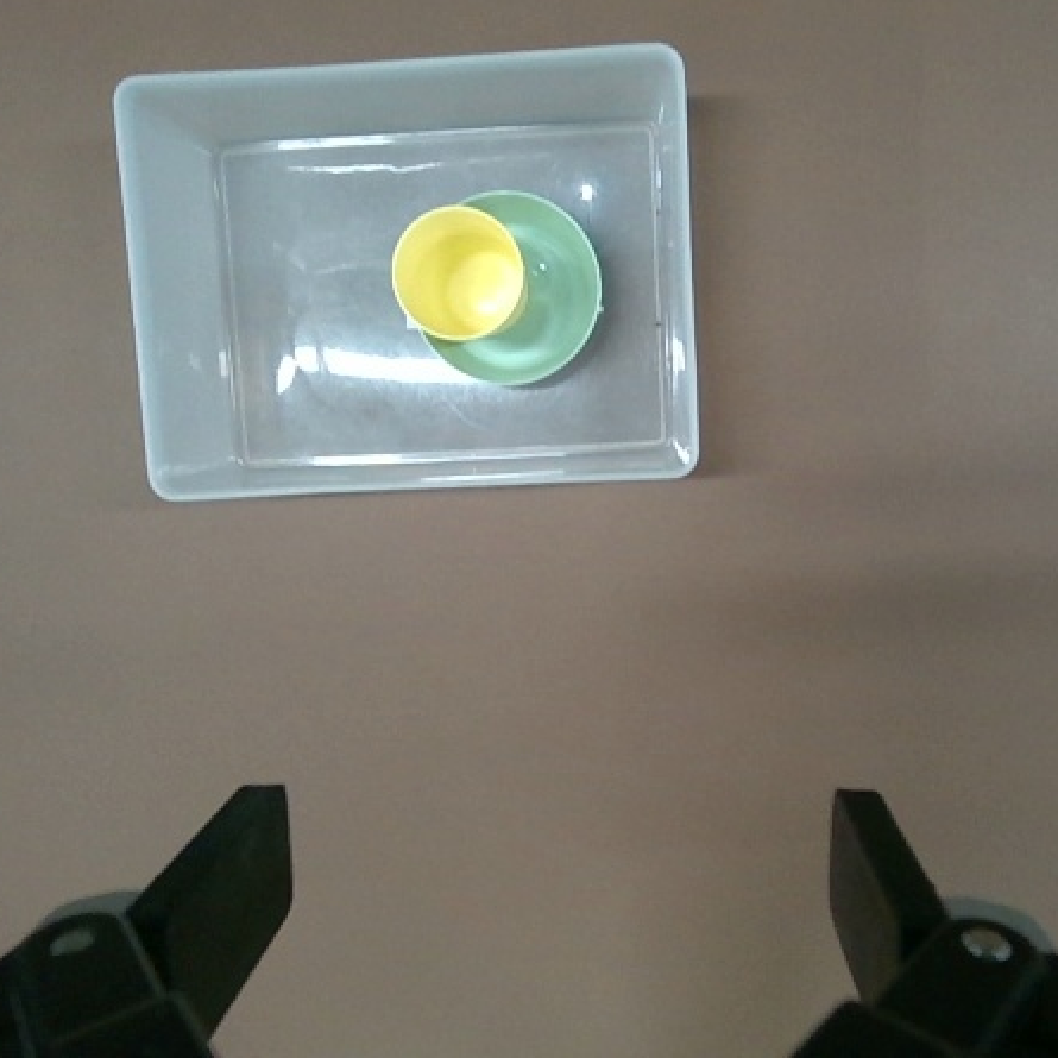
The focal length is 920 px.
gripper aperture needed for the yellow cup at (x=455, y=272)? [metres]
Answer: roughly 0.077 m
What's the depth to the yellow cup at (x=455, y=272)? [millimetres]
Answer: roughly 558 mm
